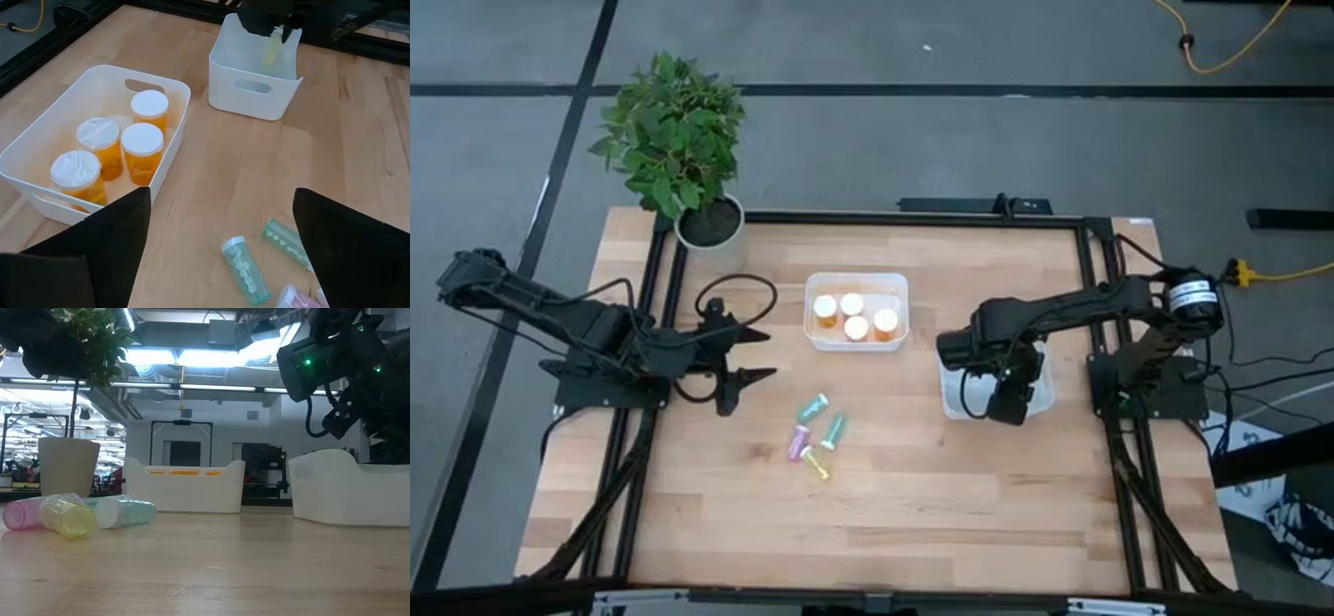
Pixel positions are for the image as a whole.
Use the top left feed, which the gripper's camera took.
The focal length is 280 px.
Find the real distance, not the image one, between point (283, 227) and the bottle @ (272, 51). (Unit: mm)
358 millimetres

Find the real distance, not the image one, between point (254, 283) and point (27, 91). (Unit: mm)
444 millimetres

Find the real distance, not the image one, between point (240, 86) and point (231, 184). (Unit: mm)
159 millimetres

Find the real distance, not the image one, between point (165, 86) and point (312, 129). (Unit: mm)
250 millimetres

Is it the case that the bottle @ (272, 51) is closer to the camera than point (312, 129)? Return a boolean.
false

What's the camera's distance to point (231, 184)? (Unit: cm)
36 centimetres

